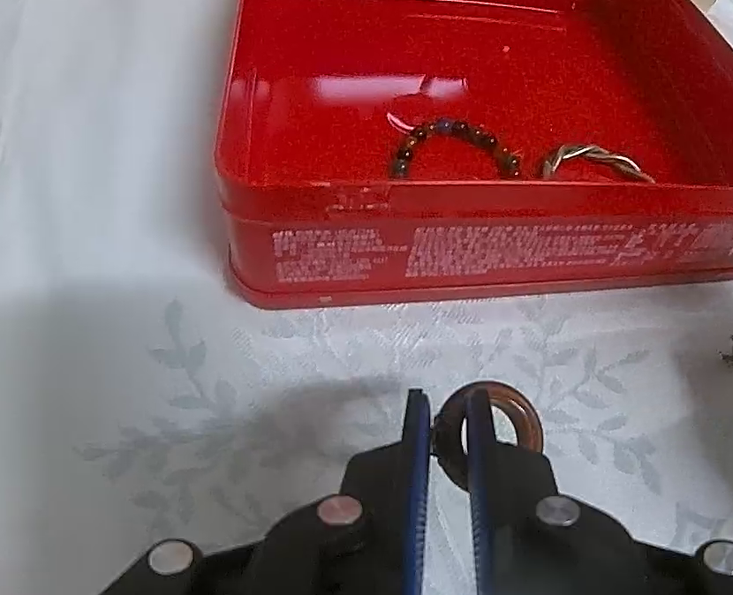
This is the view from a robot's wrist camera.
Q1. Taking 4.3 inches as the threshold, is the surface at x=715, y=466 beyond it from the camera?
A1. Yes

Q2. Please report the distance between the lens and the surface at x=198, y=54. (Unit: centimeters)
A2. 27 centimeters

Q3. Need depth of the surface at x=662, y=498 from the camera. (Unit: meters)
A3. 0.17 meters

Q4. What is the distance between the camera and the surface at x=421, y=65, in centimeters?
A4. 28 centimeters

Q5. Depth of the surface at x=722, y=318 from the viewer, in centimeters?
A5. 21 centimeters

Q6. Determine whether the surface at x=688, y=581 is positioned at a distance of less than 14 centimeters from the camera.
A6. Yes

